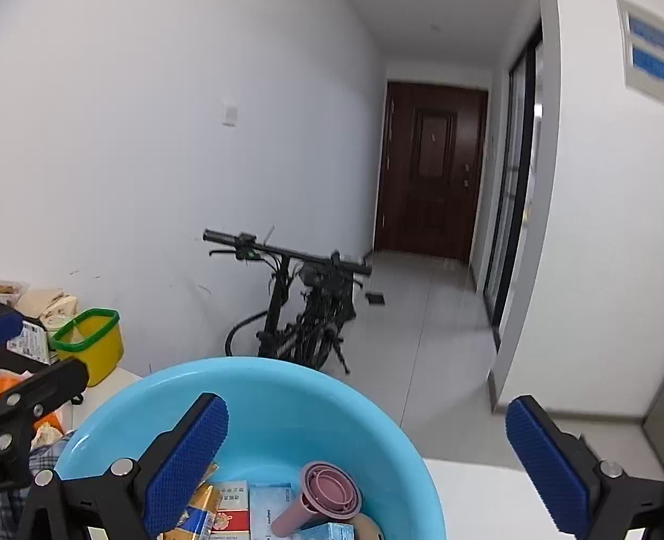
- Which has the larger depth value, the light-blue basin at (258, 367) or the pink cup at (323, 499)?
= light-blue basin
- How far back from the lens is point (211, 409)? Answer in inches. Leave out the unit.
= 3.7
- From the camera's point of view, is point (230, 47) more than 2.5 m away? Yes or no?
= No
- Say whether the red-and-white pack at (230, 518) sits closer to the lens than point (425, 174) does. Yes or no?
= Yes
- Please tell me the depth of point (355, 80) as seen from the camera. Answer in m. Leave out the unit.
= 2.472
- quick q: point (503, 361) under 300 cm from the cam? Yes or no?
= Yes
